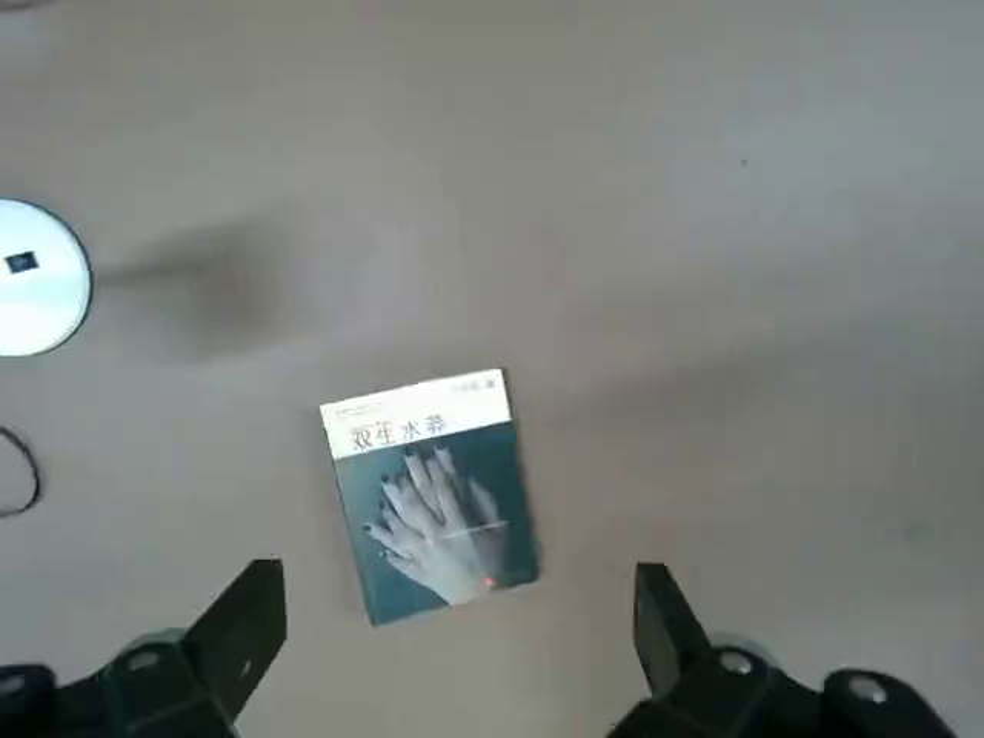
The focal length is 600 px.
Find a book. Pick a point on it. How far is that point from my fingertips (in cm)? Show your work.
Where the fingertips would meet: at (463, 571), depth ≈ 15.6 cm
Book: at (425, 454), depth ≈ 54.2 cm
Ahead = object depth − fingertip depth = 54.2 − 15.6 = 38.6 cm
Right of the fingertips ≈ -5.5 cm
Down from the fingertips ≈ 1.9 cm
Total distance = √(ahead² + right² + down²) = √(38.6² + (-5.5)² + 1.9²) = 39.0 cm
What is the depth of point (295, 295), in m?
0.544
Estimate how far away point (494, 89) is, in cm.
52.0
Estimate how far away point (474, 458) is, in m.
0.549
